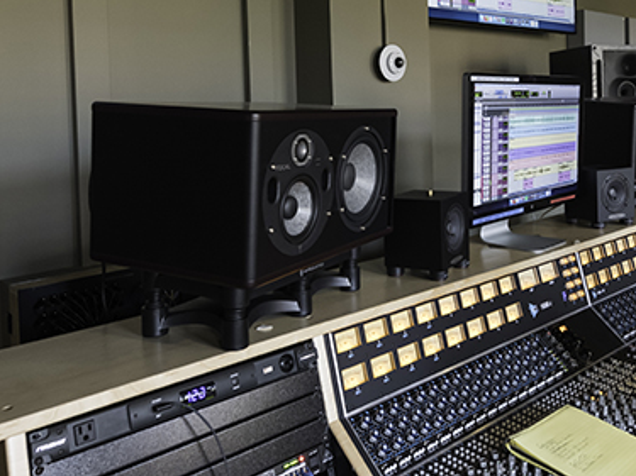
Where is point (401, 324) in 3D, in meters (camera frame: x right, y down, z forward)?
(0.17, 0.15, 1.26)

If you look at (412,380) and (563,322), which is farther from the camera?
(563,322)

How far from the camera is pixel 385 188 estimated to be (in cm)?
131

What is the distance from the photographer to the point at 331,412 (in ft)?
3.81

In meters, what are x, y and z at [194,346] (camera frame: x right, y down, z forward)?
(-0.18, 0.16, 1.11)

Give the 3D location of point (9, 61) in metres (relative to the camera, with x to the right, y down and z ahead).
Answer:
(-0.87, -0.53, 1.96)

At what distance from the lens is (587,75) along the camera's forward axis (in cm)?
292

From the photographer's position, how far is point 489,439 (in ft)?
3.94

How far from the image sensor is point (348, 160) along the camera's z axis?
46.9 inches

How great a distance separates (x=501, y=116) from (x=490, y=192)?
21 centimetres

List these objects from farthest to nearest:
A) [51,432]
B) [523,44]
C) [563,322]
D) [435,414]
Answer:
1. [523,44]
2. [563,322]
3. [435,414]
4. [51,432]

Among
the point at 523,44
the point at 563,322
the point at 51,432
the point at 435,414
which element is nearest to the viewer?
the point at 51,432

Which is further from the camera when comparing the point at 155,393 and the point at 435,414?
the point at 435,414

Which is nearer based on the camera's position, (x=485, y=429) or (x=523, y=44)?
(x=485, y=429)

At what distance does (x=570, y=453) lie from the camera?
3.70ft

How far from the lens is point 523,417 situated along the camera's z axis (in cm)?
125

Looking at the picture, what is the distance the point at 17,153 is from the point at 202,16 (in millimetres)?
752

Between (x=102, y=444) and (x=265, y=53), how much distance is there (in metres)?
1.78

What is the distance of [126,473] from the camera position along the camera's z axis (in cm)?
98

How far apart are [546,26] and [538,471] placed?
279cm

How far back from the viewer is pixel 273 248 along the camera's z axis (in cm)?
104

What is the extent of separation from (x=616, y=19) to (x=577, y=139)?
81.3 inches

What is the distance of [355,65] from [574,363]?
4.71 ft
